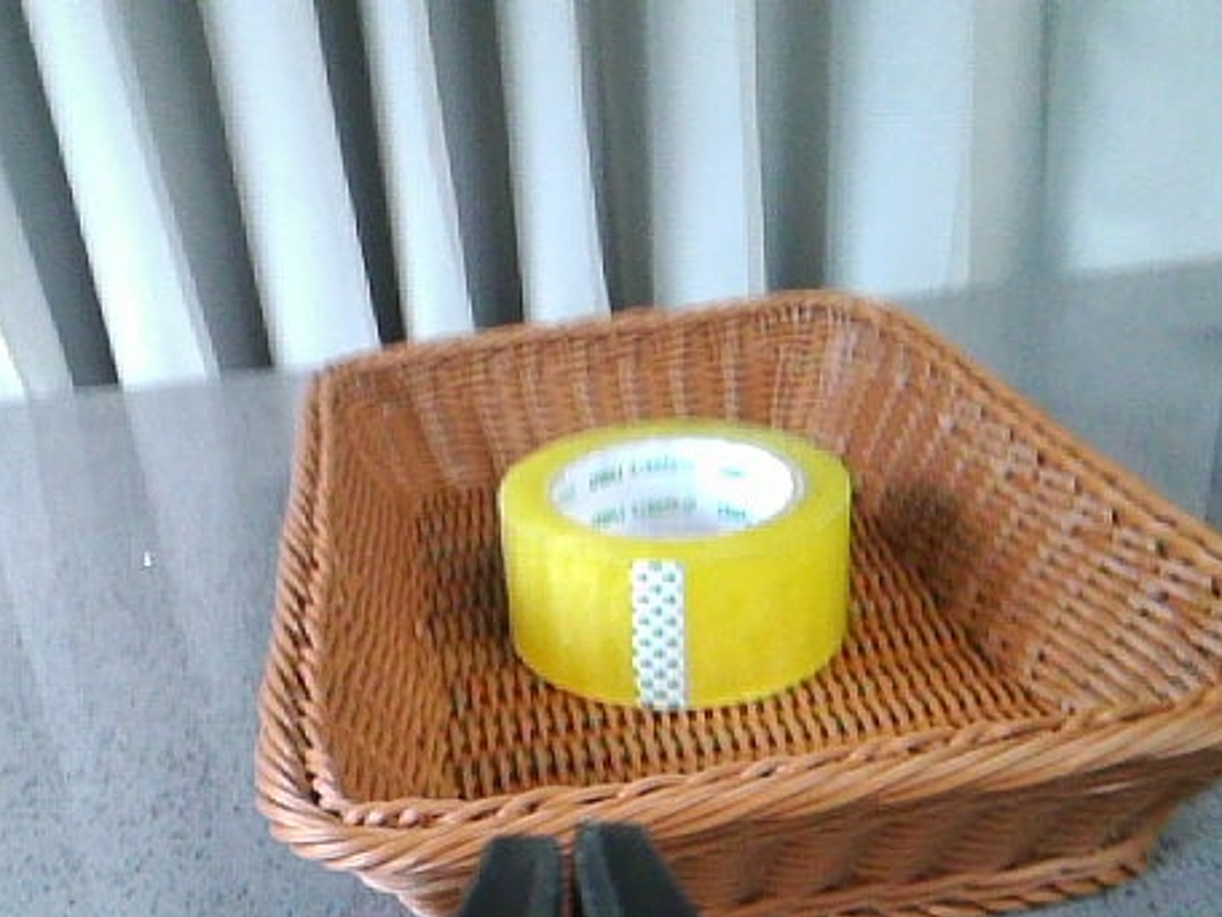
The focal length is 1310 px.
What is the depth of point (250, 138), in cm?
69.1
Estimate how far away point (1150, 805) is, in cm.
29.7
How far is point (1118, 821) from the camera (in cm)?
29.7
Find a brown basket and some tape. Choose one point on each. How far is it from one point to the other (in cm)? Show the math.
Brown basket: at (1062, 658), depth ≈ 37.1 cm
Tape: at (676, 551), depth ≈ 36.7 cm
Gap across the image ≈ 11.3 cm
Depth gap = 37.1 - 36.7 = 0.4 cm
Total distance = √(gap across the image² + depth gap²) = √(11.3² + 0.4²) = 11.3 cm
